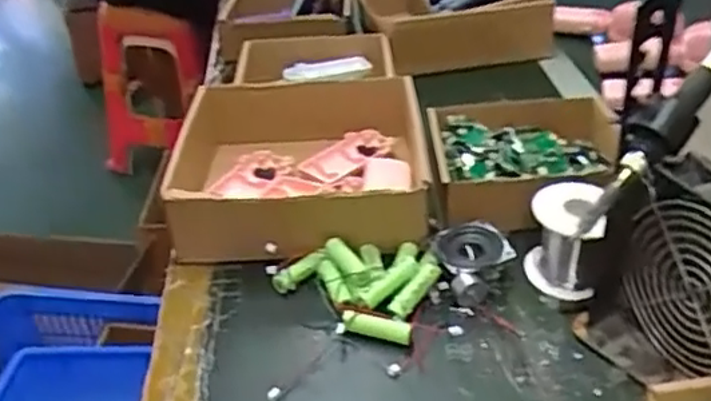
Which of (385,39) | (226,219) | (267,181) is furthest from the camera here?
(385,39)

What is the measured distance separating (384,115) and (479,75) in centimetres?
19.2

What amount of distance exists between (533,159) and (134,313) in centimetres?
73.1

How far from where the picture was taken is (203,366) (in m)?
0.51

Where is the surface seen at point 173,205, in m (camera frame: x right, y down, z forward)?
(-0.138, 0.004, 0.568)

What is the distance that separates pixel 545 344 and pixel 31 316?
90.3cm

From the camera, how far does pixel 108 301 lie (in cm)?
115.7

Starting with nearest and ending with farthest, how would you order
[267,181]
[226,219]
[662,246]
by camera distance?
[662,246] → [226,219] → [267,181]

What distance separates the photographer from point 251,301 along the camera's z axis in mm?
562

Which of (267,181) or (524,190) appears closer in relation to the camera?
(524,190)

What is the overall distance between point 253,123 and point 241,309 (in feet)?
0.84

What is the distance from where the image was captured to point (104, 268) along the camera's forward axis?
1.37m

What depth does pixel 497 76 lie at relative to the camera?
2.886 feet

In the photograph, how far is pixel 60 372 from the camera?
1.02 metres

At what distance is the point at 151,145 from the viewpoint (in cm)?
191.1

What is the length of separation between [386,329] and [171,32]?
4.584 ft

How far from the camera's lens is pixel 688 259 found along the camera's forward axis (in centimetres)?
44.5

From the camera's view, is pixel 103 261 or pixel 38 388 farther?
pixel 103 261

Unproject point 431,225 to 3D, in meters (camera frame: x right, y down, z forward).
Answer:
(0.062, 0.020, 0.613)

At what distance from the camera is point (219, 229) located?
1.874ft

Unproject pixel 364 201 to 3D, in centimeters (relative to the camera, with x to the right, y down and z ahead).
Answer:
(0.7, 0.1, 56.4)

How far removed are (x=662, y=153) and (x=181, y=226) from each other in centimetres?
35.1

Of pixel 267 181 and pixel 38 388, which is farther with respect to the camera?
pixel 38 388
